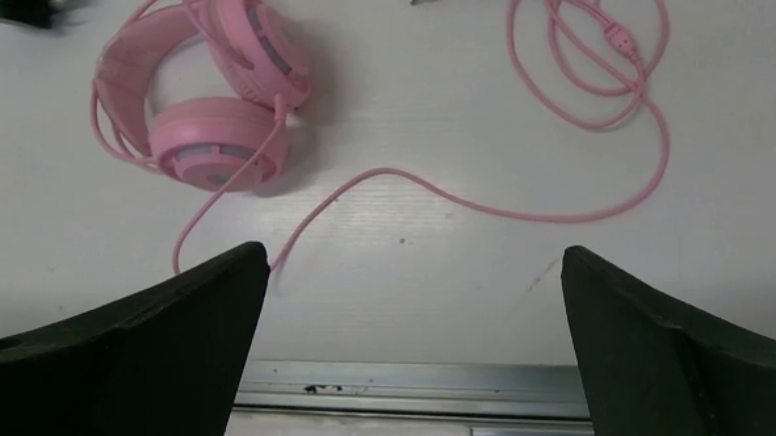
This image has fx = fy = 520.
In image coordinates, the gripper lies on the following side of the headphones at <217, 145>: right.
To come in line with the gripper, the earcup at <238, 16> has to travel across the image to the right.
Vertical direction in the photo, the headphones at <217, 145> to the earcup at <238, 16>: up.
